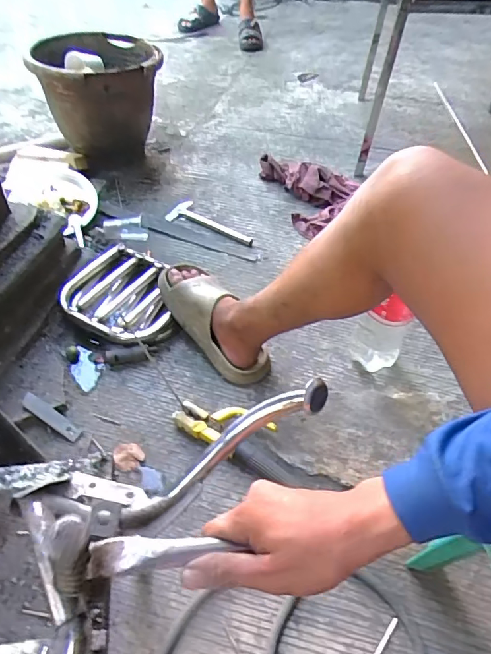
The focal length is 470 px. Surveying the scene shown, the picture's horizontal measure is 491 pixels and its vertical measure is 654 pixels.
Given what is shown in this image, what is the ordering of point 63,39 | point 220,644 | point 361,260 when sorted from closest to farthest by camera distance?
point 361,260
point 220,644
point 63,39

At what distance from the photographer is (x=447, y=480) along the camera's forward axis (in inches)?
12.71

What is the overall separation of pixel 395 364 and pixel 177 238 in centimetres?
61.1

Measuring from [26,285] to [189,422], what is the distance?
0.413 m

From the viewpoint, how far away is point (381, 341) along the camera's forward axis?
2.888 feet

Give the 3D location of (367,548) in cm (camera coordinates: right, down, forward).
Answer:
(8.7, 15.7, 33.2)

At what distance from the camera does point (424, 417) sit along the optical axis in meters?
0.847

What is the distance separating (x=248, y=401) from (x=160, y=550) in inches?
20.63

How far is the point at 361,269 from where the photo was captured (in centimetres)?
54.6

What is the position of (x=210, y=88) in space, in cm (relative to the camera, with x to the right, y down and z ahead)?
(-13.7, -94.5, 185.7)

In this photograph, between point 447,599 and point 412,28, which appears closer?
point 447,599

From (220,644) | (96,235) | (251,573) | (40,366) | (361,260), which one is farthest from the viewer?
(96,235)

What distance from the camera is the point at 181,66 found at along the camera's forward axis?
1.983m

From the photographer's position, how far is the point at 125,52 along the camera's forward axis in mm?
1395

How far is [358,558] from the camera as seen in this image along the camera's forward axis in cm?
33.3

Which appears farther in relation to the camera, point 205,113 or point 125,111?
point 205,113

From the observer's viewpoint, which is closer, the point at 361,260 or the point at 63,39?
the point at 361,260

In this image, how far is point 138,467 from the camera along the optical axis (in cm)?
76.9

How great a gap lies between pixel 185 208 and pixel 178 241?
0.133 metres

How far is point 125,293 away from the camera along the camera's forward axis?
100.1 cm

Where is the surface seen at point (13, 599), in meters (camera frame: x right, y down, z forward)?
(-0.313, 0.368, 0.633)

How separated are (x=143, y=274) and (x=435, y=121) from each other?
130.5 centimetres

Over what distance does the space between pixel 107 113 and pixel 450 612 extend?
1.317 metres
